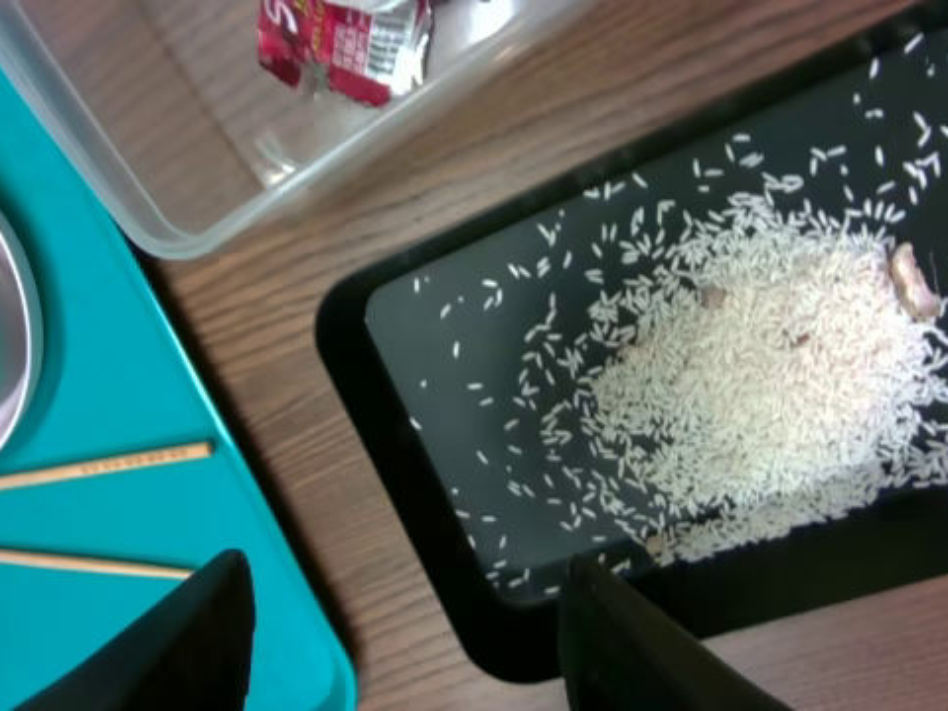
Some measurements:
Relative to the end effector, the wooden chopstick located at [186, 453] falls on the left.
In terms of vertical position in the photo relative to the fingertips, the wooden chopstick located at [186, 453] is further up.
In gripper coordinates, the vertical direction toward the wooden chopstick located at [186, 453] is down.
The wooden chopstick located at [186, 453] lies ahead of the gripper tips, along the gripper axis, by 19.4 centimeters.
